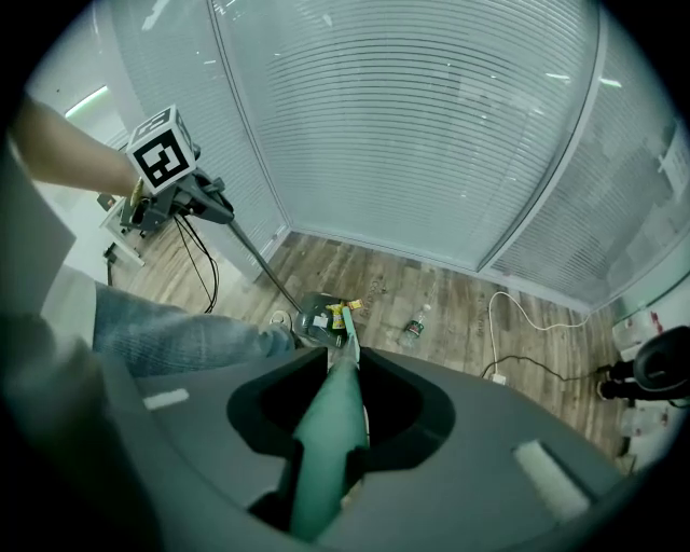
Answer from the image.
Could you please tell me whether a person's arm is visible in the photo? Yes, a person's arm is visible on the left side.
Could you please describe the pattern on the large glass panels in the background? The glass panels show thin horizontal lines, like closely spaced blinds.
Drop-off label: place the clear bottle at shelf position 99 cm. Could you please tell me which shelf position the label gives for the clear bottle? The label gives the shelf position as 99 cm.
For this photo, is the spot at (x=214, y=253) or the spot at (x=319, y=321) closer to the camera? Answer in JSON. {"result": "spot at (x=319, y=321)"}
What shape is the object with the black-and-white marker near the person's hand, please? A cube.
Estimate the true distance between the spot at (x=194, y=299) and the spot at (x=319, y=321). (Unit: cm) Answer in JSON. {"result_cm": 94.7}
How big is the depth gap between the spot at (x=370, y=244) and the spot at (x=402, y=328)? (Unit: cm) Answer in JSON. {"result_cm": 24.1}
